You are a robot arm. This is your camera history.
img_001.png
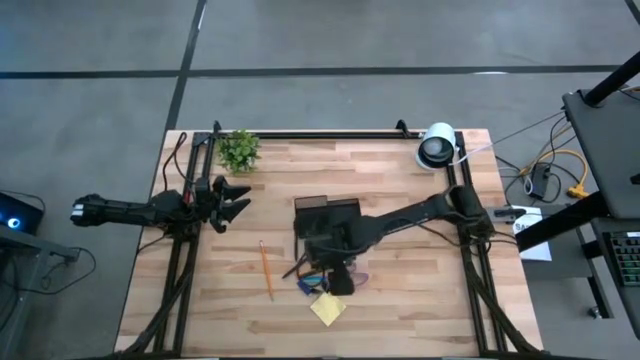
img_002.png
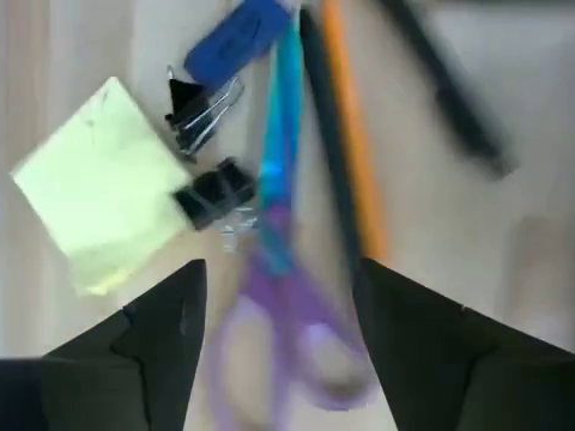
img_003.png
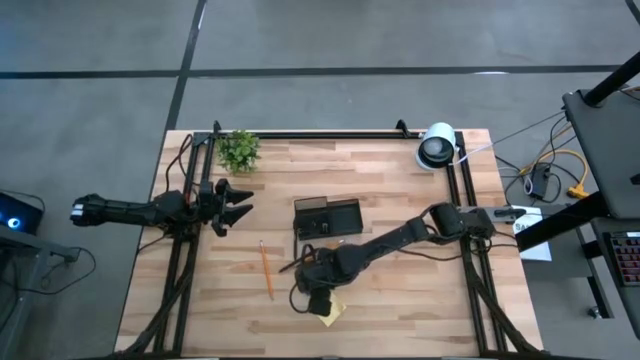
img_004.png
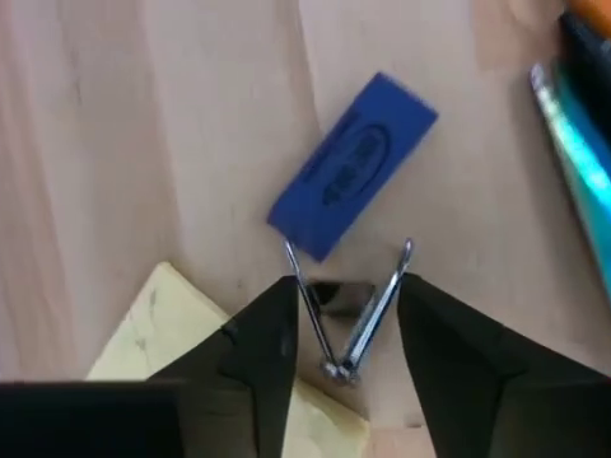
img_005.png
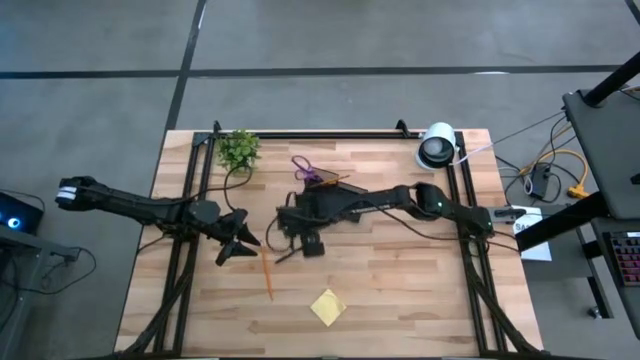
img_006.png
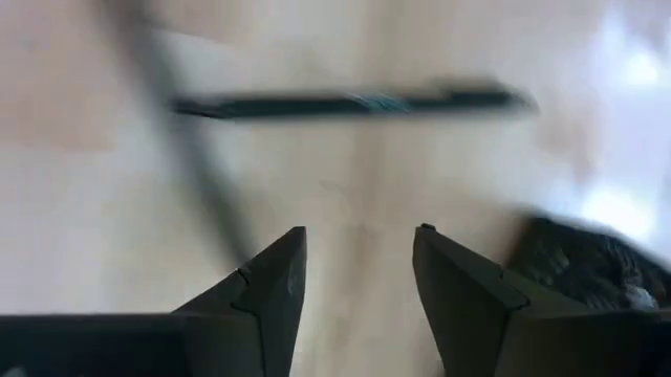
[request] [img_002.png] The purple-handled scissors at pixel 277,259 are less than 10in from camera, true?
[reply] yes
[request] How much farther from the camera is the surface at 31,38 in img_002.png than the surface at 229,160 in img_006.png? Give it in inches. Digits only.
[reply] 1.7
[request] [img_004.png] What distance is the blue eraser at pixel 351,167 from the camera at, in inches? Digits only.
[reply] 4.1
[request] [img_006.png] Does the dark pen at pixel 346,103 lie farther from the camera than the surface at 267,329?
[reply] yes
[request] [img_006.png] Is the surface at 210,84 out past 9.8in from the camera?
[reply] no
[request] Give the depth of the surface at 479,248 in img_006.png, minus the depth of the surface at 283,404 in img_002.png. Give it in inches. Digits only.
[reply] -1.3
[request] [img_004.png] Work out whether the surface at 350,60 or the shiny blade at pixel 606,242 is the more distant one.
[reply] surface at 350,60
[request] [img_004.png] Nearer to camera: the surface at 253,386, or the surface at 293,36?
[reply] surface at 253,386
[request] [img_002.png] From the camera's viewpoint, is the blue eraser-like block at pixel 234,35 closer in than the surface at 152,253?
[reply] yes
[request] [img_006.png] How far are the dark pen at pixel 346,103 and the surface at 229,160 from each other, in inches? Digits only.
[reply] 2.2
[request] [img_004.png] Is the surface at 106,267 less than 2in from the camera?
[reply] no
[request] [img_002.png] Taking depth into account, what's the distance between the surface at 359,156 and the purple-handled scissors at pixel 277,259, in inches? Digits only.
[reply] 2.4
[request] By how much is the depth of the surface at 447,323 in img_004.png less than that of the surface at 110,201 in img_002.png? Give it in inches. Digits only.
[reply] 4.3
